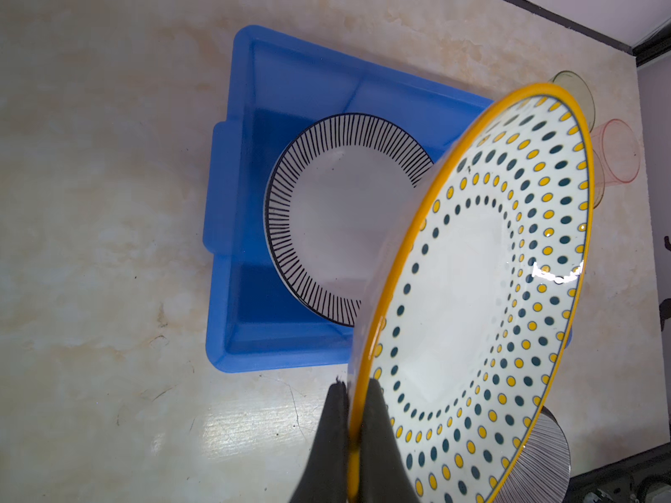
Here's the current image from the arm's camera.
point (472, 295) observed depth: 17.2 centimeters
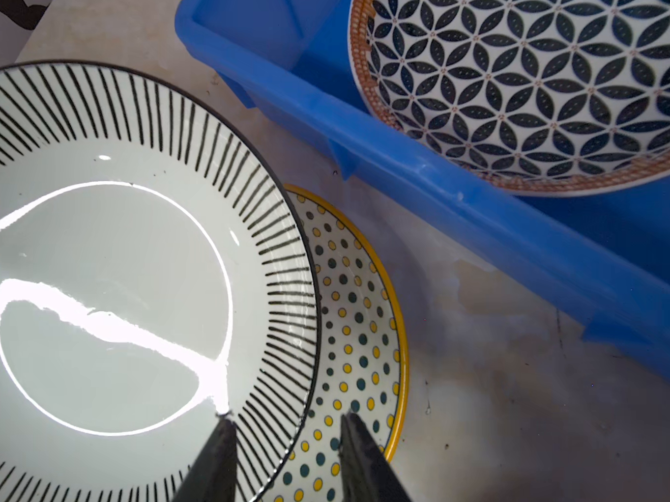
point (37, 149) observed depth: 13.0 centimeters
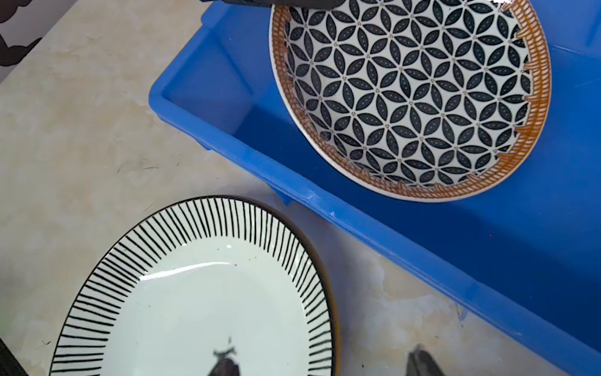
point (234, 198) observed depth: 31.4 centimeters
